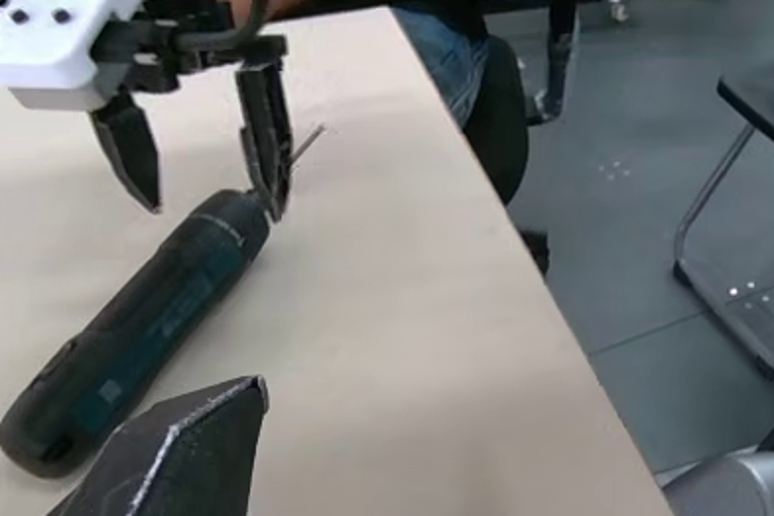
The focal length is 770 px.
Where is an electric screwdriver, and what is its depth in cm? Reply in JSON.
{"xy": [105, 369], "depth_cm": 32.4}
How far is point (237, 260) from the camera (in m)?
0.39
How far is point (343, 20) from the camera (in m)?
0.63
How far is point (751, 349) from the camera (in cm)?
126.2
